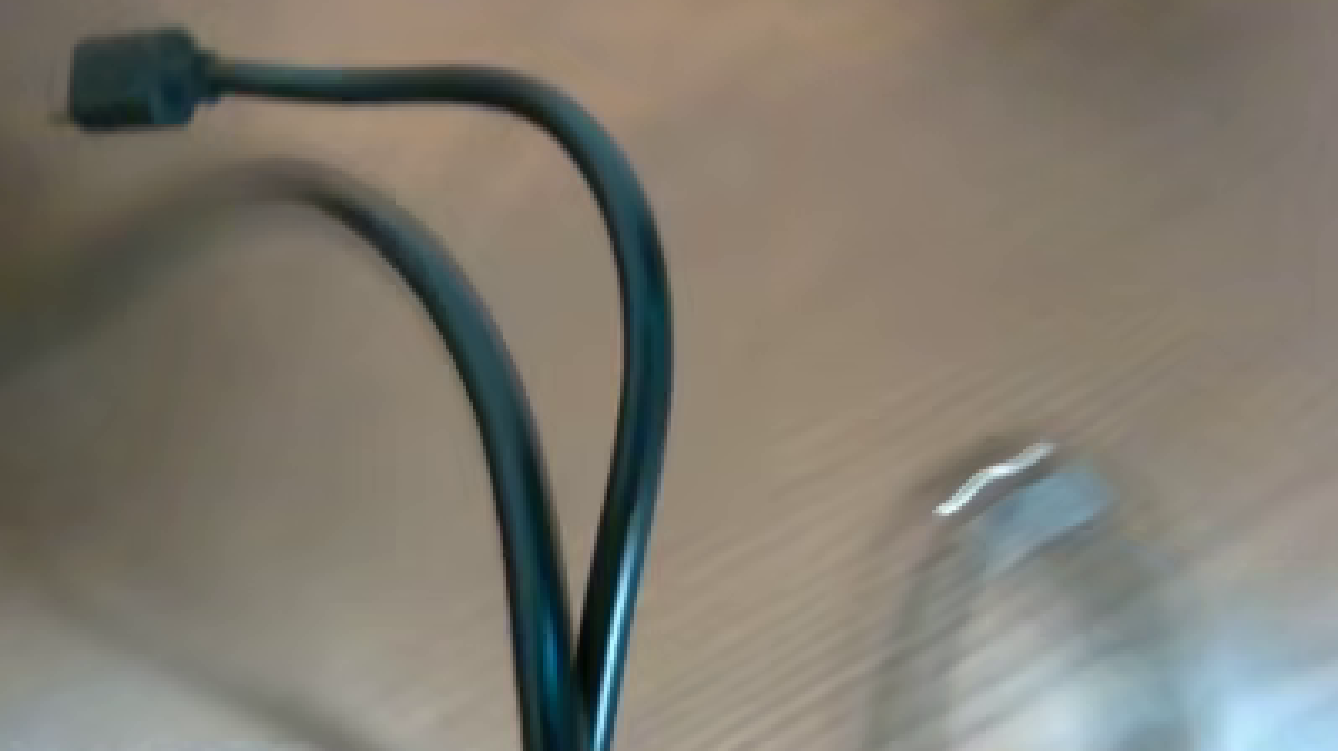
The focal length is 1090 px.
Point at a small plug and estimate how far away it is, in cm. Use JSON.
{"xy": [142, 85], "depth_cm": 20.1}
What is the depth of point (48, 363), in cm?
18.9
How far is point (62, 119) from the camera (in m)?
0.194
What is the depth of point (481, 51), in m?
0.242
